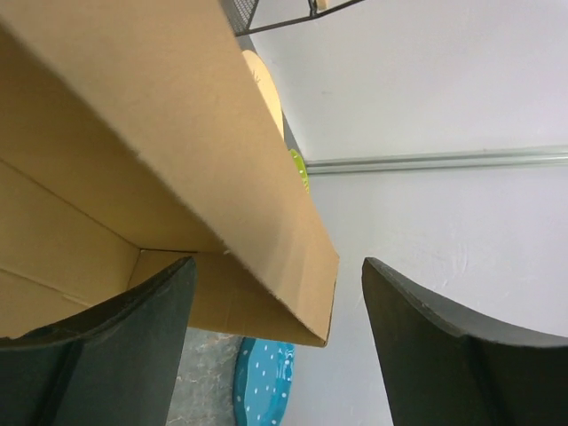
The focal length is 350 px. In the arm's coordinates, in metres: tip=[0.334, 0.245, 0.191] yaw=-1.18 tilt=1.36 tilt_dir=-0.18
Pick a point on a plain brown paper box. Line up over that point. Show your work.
Plain brown paper box: at (145, 155)
Going straight down, the gripper lands at: (278, 262)
Error right in the image ~ -0.083 m
Error up in the image ~ 0.026 m
Image right, in the arm's axes = (cos(yaw), sin(yaw)) = (cos(-1.18), sin(-1.18)) = (0.381, -0.925)
Image up, in the arm's axes = (-sin(yaw), cos(yaw)) = (0.925, 0.381)
Move = error right * image right + error up * image up = -0.083 * (0.381, -0.925) + 0.026 * (0.925, 0.381) = (-0.008, 0.087) m
New position = tip + move = (0.334, 0.245) + (-0.008, 0.087) = (0.326, 0.332) m
Distance to move = sqrt((-0.008)**2 + 0.087**2) = 0.087 m
Lined up before the move (within 0.02 m)? 0.087 >= 0.02, so no
